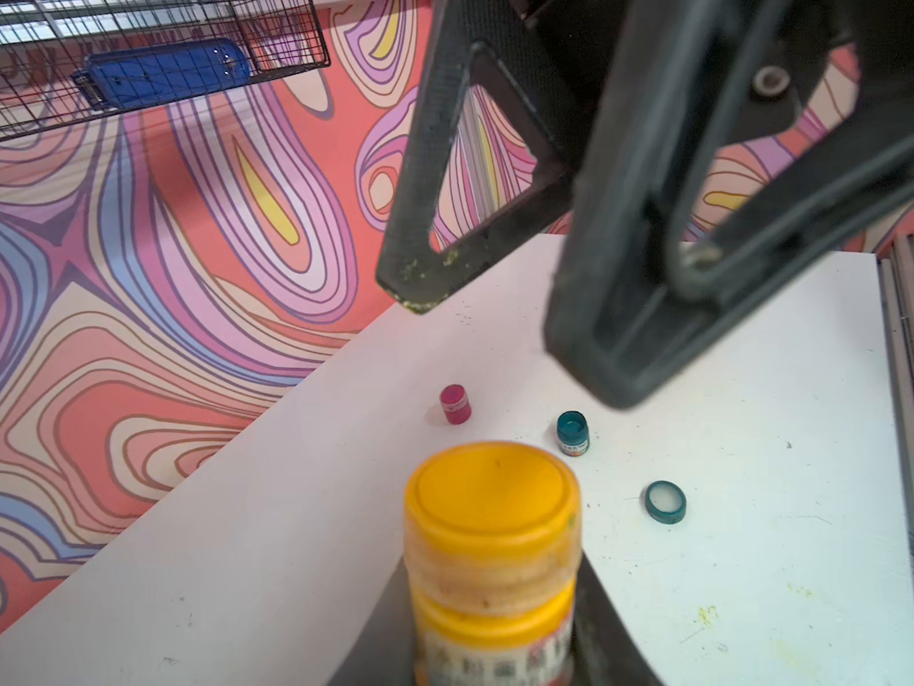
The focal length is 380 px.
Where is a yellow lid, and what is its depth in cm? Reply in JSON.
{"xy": [494, 496], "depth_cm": 6.8}
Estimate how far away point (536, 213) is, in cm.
11.3
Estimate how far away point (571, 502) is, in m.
0.07
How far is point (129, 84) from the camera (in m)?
0.30
